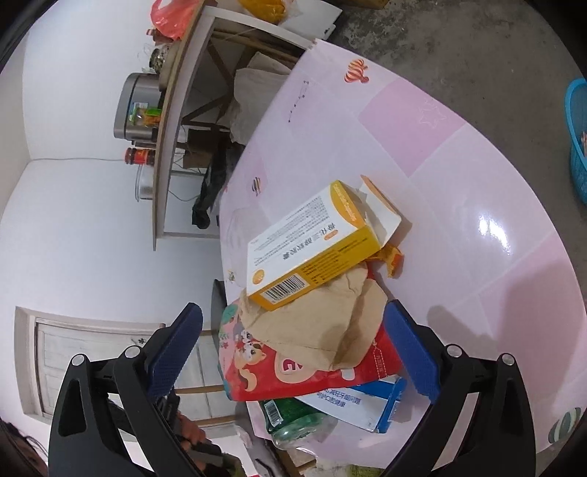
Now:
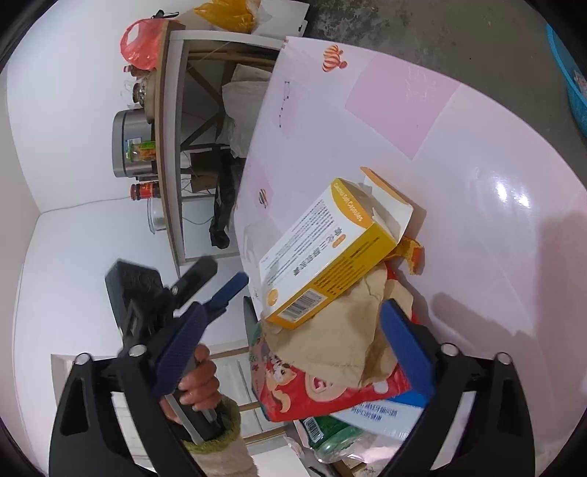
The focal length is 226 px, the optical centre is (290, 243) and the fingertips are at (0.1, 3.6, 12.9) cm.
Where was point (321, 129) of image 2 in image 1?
[330, 134]
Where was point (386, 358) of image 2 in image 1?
[356, 348]
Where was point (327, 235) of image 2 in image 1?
[320, 228]
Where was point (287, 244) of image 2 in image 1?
[279, 230]
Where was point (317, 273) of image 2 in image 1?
[305, 260]
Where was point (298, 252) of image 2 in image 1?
[290, 240]
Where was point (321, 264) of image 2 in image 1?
[311, 253]
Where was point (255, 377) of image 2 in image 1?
[224, 354]
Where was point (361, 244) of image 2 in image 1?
[350, 241]
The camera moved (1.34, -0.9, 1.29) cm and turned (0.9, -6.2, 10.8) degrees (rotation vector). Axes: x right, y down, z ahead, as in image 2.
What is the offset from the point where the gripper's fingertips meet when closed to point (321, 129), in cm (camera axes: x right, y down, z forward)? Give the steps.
Same point in image 1: (330, 134)
Lens distortion: too large to triangulate
Depth ≈ 22.8 cm
Right of the camera ≈ 3.4 cm
Down from the camera ≈ -12.7 cm
From the fingertips = (right, down, depth) - fingertips = (3.4, -12.7, 22.8) - (0.1, 3.6, 12.9) = (3.3, -16.3, 9.9) cm
Is that point where the fingertips would close? no
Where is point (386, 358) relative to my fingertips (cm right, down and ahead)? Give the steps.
Same point in image 1: (356, 348)
Lens distortion: too large to triangulate
Depth ≈ 12.4 cm
Right of the camera ≈ 6.2 cm
Down from the camera ≈ 7.5 cm
From the fingertips = (right, down, depth) - fingertips = (6.2, 7.5, 12.4) - (0.1, 3.6, 12.9) = (6.1, 3.9, -0.5) cm
Is that point where the fingertips would close? no
